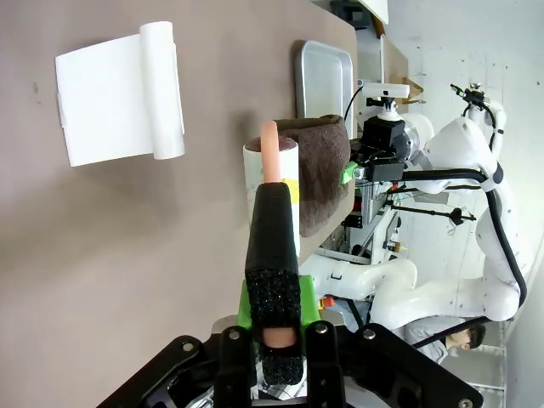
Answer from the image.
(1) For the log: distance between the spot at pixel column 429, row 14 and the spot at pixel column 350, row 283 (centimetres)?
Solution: roughly 367.6 centimetres
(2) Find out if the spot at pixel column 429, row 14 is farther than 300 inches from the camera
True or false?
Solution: false
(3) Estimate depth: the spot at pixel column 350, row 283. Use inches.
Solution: roughly 35.7 inches
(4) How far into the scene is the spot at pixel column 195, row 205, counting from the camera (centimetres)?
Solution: roughly 38.7 centimetres
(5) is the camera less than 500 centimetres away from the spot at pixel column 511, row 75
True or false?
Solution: true
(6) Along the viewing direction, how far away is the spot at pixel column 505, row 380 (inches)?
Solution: roughly 104.1 inches
